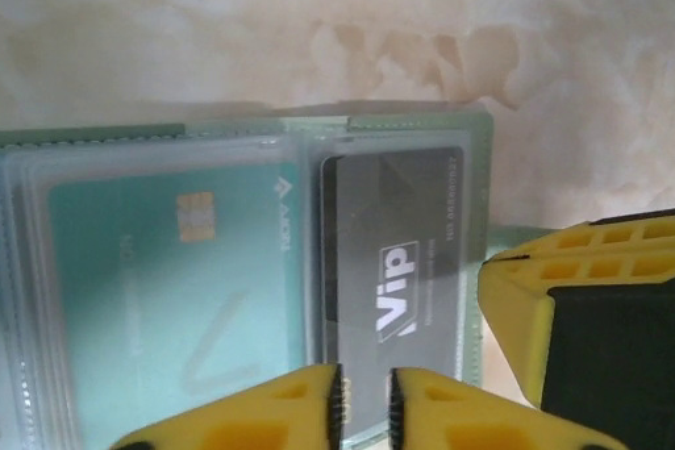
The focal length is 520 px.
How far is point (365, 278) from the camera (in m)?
0.150
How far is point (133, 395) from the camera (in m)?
0.119
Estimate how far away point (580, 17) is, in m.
0.200
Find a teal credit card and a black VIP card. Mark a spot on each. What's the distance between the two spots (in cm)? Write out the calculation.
Teal credit card: at (180, 263), depth ≈ 12.0 cm
Black VIP card: at (391, 213), depth ≈ 15.2 cm
Difference across the image ≈ 5.2 cm
Depth difference = 15.2 − 12.0 = 3.2 cm
Straight-line distance = √(difference across the image² + depth difference²) = √(5.2² + 3.2²) = 6.1 cm
